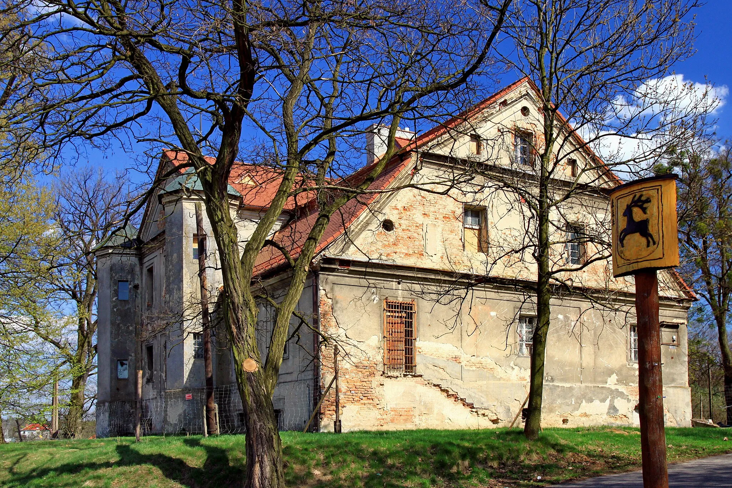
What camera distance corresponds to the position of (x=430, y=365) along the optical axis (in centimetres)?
1898

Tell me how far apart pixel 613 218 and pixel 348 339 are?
11902 millimetres

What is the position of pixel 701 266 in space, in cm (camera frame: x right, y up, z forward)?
(1324, -89, 2725)

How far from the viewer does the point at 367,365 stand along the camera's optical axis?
18109 millimetres

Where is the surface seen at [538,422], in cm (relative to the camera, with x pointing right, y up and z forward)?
(365, -378, 1464)

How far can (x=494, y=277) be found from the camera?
60.7 ft

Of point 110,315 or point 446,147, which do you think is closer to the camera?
point 446,147

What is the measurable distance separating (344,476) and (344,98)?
6711 millimetres

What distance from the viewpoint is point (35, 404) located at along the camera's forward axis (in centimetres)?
2470

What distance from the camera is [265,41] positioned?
10109 millimetres

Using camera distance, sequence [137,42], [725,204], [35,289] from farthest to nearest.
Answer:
[725,204]
[35,289]
[137,42]

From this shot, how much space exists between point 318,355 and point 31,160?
878cm

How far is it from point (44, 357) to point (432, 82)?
18.6 m

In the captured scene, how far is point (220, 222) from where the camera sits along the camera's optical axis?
35.7 feet

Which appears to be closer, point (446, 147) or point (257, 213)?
point (446, 147)

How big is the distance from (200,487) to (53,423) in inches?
670

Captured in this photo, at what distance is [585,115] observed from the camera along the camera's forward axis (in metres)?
13.4

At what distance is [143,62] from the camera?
1062 cm

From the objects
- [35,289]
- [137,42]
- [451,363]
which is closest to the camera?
[137,42]

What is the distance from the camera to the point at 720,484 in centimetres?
1074

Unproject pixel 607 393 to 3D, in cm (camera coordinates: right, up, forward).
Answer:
(762, -471, 2178)

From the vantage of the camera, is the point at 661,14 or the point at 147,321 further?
the point at 147,321

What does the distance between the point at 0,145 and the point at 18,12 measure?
23.1 ft
